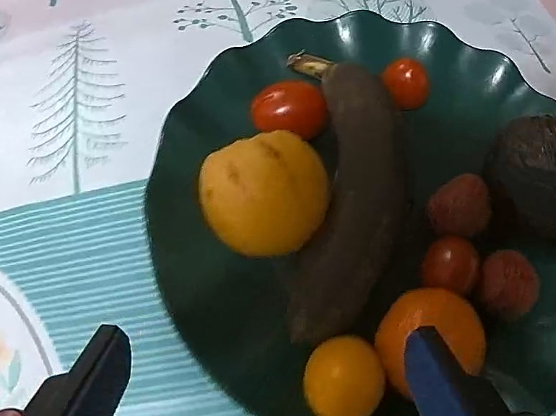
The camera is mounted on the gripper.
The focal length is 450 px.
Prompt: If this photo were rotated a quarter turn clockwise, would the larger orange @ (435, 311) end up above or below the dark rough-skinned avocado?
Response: Above.

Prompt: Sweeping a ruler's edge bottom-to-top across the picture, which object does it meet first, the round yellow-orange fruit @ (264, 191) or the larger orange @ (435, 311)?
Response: The larger orange.

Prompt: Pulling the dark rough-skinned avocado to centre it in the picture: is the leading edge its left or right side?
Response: Left.

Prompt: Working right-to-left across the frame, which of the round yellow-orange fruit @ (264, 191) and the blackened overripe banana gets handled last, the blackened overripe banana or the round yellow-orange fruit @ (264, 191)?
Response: The round yellow-orange fruit.

